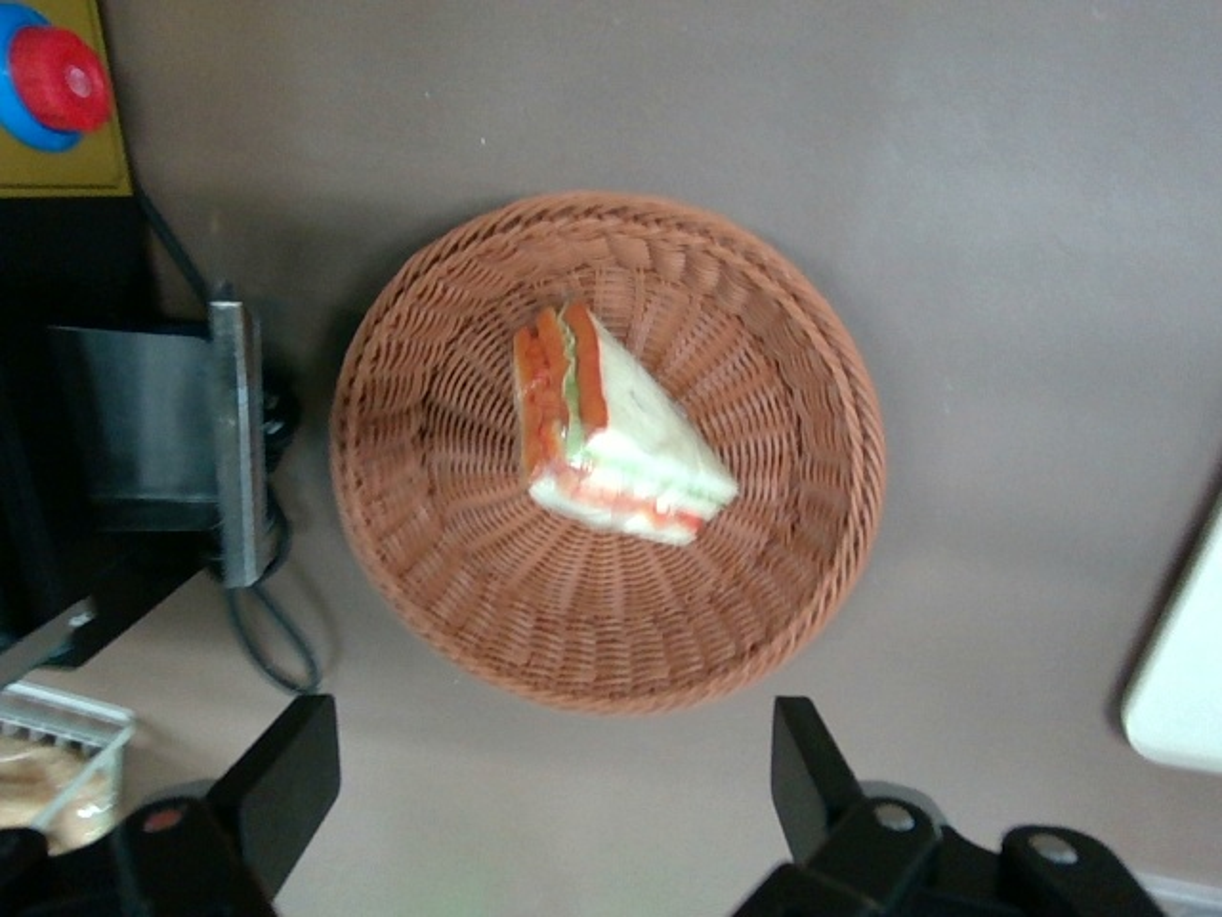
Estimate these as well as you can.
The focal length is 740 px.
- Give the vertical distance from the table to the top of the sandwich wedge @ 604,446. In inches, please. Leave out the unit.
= 5.2
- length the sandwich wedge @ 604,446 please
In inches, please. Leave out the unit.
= 5.5
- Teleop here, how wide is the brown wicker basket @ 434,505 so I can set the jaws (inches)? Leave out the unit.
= 11.3
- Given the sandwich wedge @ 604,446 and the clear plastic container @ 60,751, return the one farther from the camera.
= clear plastic container
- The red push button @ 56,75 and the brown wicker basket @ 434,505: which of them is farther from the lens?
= brown wicker basket
